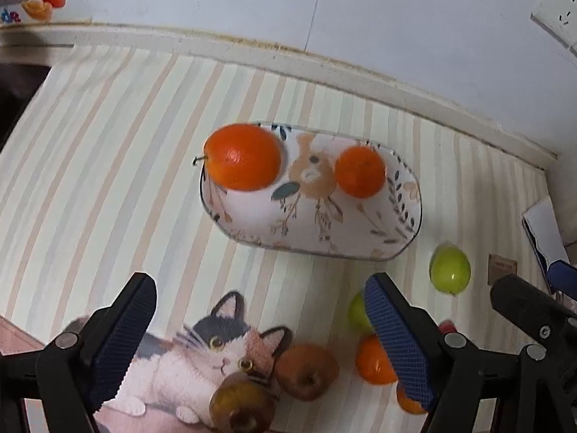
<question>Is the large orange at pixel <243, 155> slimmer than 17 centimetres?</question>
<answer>Yep.</answer>
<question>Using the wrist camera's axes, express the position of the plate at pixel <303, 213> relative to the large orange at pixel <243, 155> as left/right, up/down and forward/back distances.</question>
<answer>6.8 centimetres to the right / 6.3 centimetres down / 5.2 centimetres forward.</answer>
